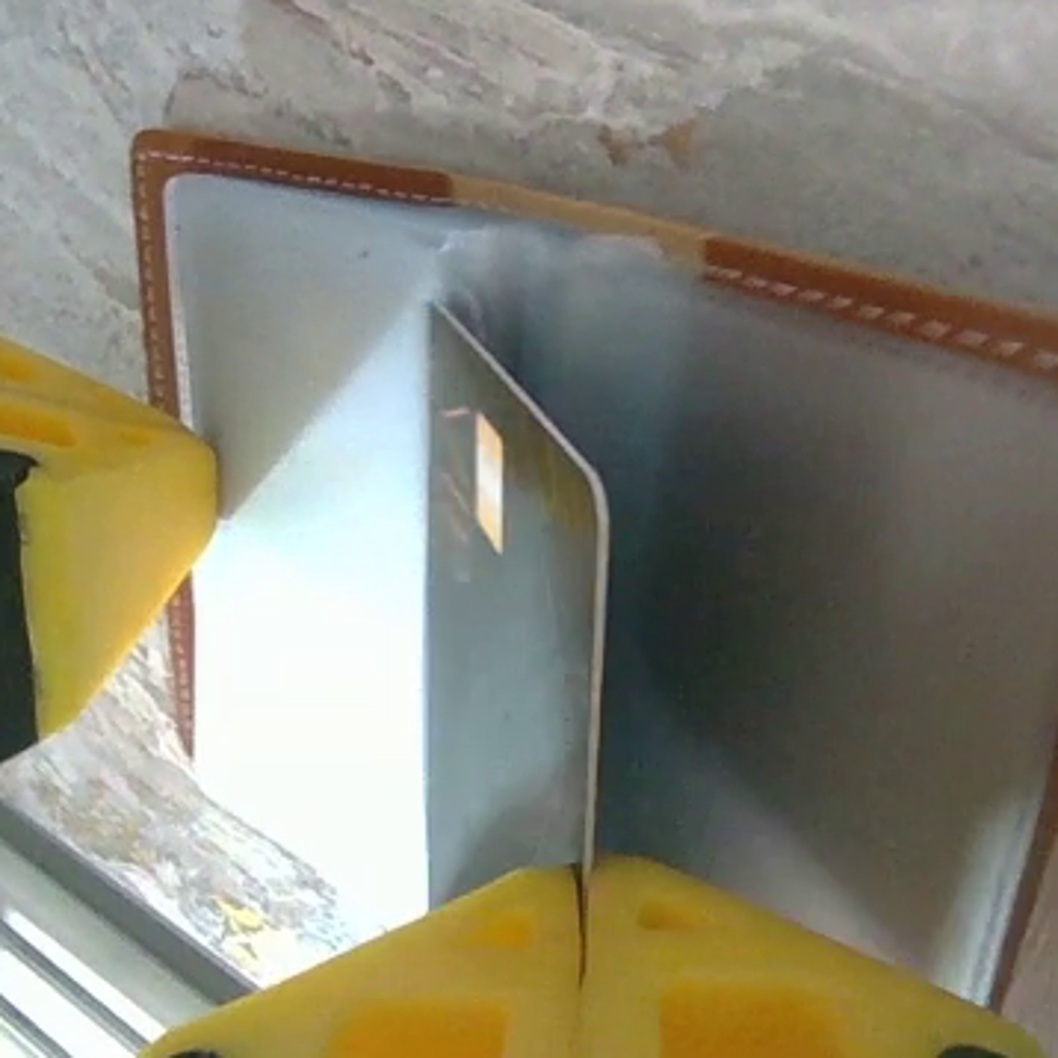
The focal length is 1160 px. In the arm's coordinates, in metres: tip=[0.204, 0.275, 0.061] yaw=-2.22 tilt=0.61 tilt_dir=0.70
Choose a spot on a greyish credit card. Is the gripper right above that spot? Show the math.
Greyish credit card: pixel (506, 633)
Spot straight below the gripper: (765, 738)
Error right in the image ≈ -0.024 m
Error up in the image ≈ 0.010 m
Image right, in the arm's axes = (cos(yaw), sin(yaw)) = (cos(-2.22), sin(-2.22)) = (-0.605, -0.797)
Image up, in the arm's axes = (-sin(yaw), cos(yaw)) = (0.797, -0.605)
Move = error right · image right + error up · image up = -0.024 · (-0.605, -0.797) + 0.010 · (0.797, -0.605) = (0.022, 0.013) m
New position = tip + move = (0.204, 0.275) + (0.022, 0.013) = (0.226, 0.288) m
Distance to move = √(0.022² + 0.013²) = 0.026 m
Lined up (within 0.02 m)? 0.026 ≥ 0.02, so no
